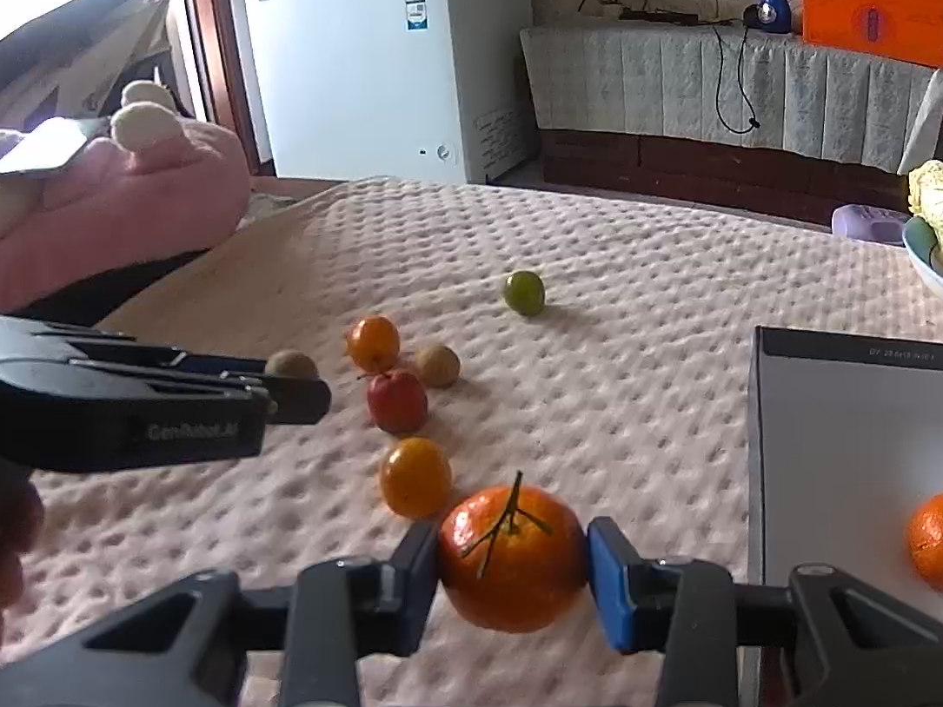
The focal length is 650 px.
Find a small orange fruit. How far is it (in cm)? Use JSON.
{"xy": [416, 475], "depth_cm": 26.4}
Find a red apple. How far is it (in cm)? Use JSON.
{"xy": [397, 400], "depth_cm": 31.7}
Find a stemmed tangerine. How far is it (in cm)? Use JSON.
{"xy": [513, 567], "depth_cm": 12.5}
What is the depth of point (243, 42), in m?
2.029
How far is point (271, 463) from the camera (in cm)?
31.2
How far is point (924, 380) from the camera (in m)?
0.283
